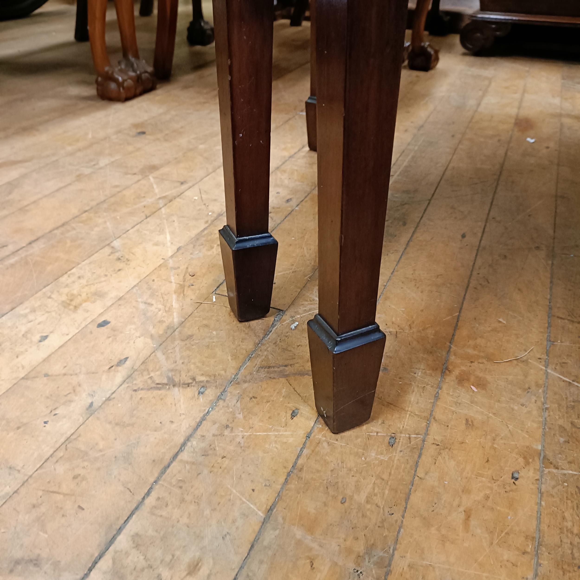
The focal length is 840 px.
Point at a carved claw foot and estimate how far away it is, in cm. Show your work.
Location: (126, 80)
Endpoints: (97, 89), (153, 72)
Apparent size = sqrt((153 - 97)**2 + (89 - 72)**2) = 59 px
True size ~ 9.5 cm
Depth = focal length * true size / apparent size = 840 * 9.5 / 59 = 135.3 cm
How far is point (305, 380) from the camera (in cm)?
84.4
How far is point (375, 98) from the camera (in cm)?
71.4
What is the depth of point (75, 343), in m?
0.872
